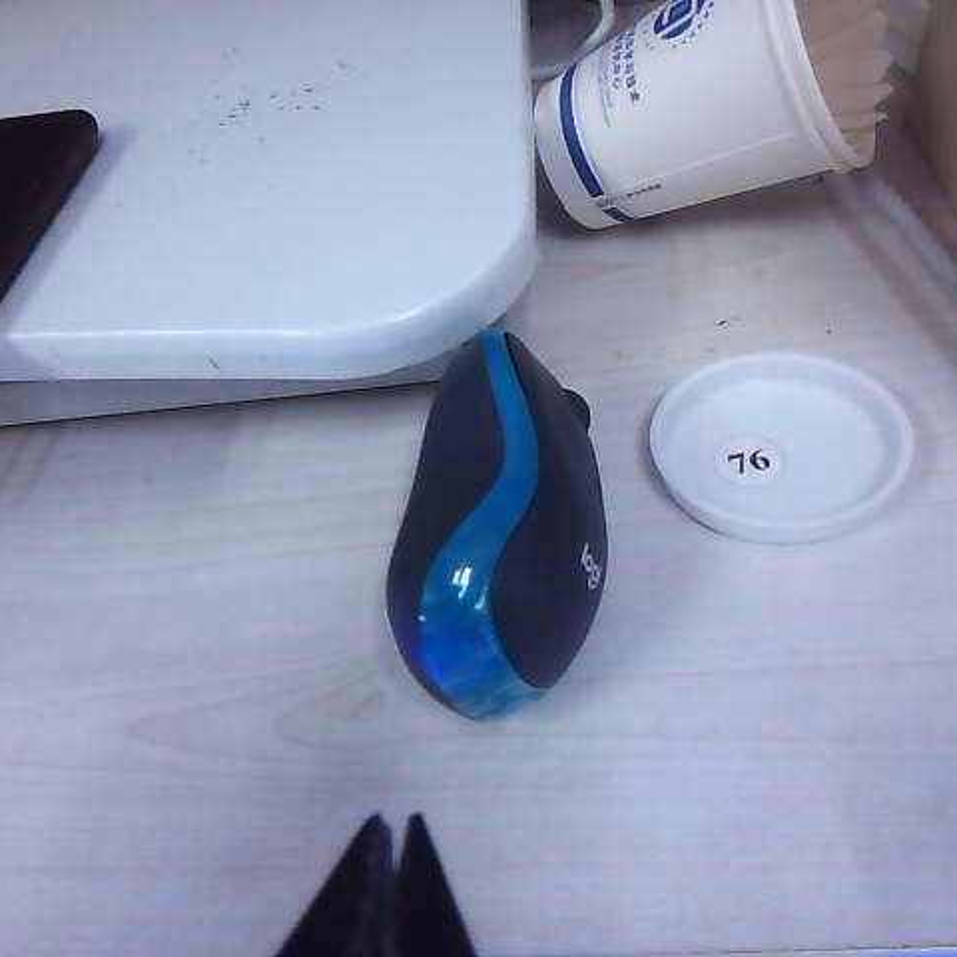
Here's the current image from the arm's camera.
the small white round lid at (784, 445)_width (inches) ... 3
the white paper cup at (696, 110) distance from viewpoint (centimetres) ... 27
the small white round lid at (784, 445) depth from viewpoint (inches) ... 10
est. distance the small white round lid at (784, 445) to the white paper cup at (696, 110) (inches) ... 4
